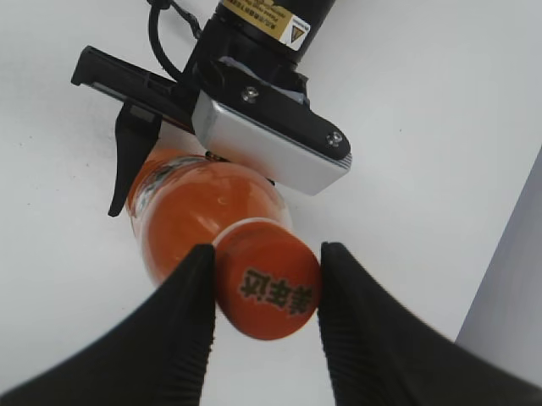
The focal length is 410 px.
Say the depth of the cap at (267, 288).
107 millimetres.
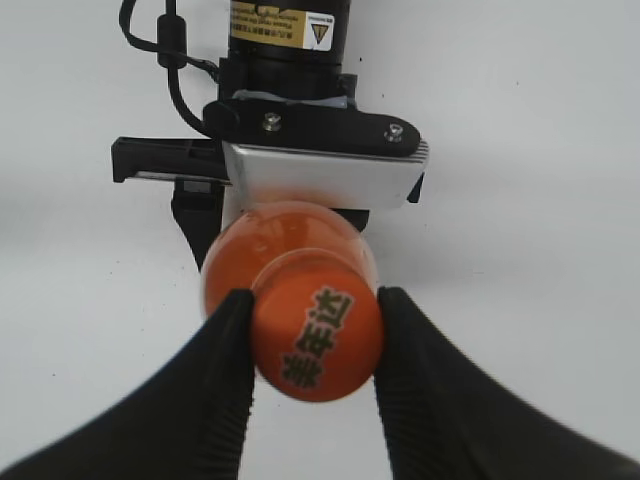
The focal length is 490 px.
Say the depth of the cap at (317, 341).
102 millimetres.
